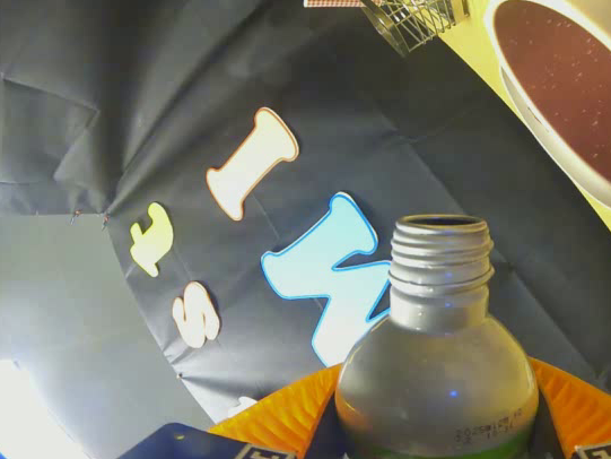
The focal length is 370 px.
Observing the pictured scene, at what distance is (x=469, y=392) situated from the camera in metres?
0.083

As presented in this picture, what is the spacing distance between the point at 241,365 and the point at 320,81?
82.3 centimetres

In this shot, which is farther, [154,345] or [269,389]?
[154,345]

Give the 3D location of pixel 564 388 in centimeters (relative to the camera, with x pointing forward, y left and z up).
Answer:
(8.9, -7.8, -6.3)

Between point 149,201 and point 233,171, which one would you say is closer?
point 233,171

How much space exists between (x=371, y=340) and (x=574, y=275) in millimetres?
568

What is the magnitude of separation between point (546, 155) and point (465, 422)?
59.7 centimetres

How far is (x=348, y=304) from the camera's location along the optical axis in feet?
2.385

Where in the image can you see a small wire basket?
(416, 5)

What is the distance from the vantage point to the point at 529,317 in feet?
1.752

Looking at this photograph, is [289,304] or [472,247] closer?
[472,247]

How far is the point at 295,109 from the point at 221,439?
819 mm

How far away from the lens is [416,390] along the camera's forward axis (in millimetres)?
88

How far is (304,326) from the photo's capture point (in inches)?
31.27

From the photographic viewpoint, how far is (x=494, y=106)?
0.562m

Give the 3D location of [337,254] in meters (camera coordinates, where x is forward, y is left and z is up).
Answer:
(0.741, -0.062, -0.058)

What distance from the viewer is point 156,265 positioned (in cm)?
115.2

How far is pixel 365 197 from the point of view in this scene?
0.706 metres

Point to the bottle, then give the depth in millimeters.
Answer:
(436, 391), 85 millimeters
